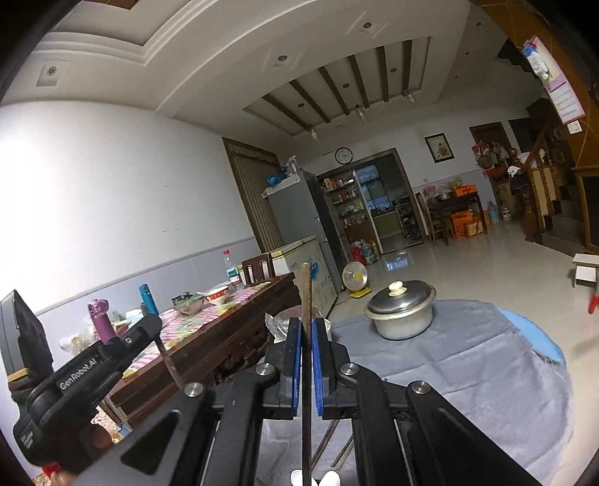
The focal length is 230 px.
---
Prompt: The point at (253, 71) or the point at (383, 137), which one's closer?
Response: point at (253, 71)

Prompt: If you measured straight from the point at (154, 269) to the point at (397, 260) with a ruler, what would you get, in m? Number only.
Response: 3.60

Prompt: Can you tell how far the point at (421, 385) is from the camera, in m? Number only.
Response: 0.06

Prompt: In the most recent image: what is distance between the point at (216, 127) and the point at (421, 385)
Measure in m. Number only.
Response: 3.24

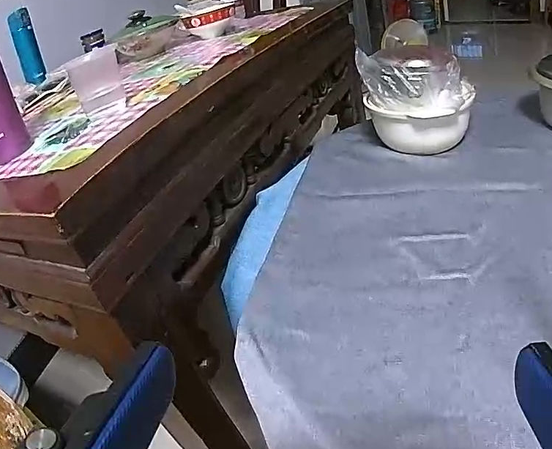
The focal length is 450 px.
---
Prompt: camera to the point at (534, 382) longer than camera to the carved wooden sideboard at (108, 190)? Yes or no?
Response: No

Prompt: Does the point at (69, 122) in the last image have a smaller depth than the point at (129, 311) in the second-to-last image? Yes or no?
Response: Yes

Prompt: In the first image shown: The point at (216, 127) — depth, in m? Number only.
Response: 2.47

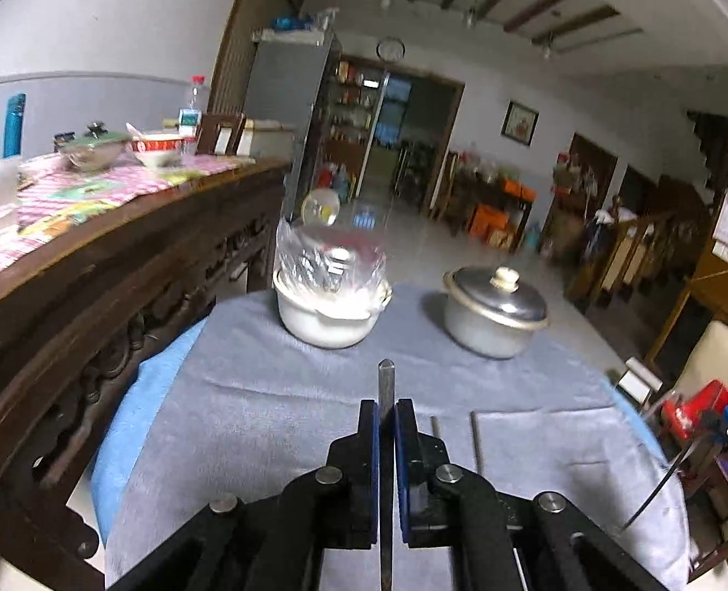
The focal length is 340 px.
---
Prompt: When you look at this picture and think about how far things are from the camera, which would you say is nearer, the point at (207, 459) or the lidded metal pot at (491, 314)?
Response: point at (207, 459)

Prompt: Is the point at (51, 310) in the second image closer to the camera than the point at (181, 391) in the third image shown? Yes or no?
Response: No

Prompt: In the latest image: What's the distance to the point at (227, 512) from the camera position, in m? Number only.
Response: 0.06

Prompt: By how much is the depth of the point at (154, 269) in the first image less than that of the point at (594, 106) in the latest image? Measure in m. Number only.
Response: 2.17

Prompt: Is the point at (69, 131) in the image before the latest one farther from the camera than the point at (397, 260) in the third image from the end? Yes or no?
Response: No

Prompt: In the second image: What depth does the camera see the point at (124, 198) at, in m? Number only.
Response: 0.41

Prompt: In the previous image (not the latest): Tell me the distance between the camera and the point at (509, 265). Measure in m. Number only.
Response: 0.43

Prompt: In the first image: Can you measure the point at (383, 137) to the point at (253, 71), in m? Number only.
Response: 3.24

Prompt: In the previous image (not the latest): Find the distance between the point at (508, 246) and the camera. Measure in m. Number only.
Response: 0.46

